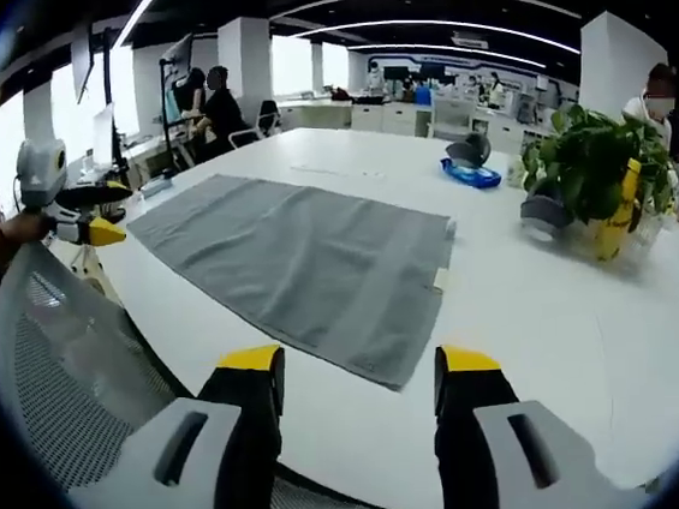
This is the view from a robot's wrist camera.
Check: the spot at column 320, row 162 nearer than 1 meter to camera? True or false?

True.

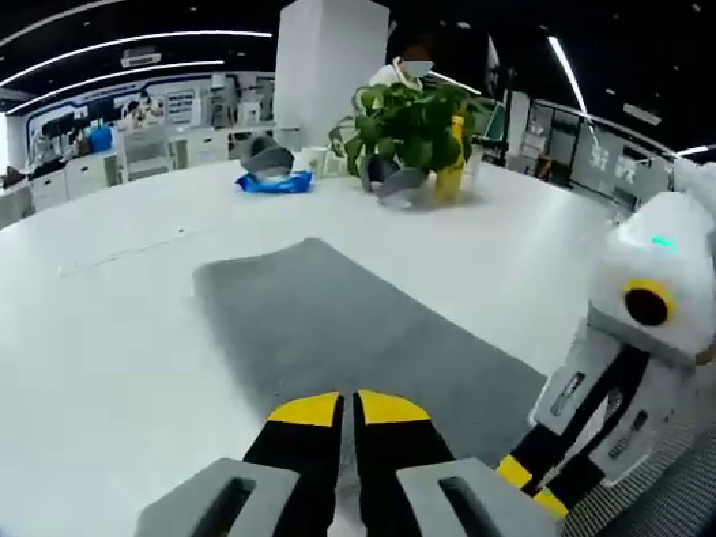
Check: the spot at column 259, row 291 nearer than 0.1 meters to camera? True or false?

False.

